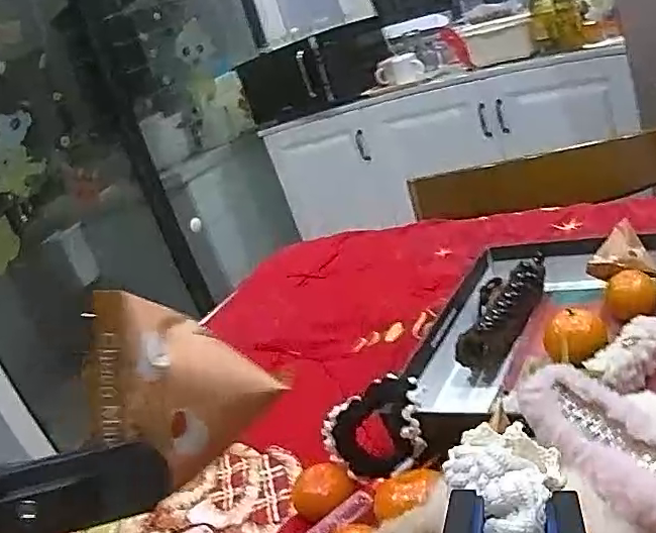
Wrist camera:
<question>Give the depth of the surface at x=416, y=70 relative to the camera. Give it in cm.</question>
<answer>about 200.0 centimeters</answer>
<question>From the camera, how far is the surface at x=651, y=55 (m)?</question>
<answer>about 1.129 meters</answer>
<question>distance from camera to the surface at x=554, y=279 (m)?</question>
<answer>about 0.485 meters</answer>
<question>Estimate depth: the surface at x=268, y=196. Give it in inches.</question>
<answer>about 98.9 inches</answer>
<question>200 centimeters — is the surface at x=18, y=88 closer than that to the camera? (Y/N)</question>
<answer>Y</answer>
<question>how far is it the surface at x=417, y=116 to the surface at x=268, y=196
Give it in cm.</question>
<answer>about 79.1 centimeters</answer>
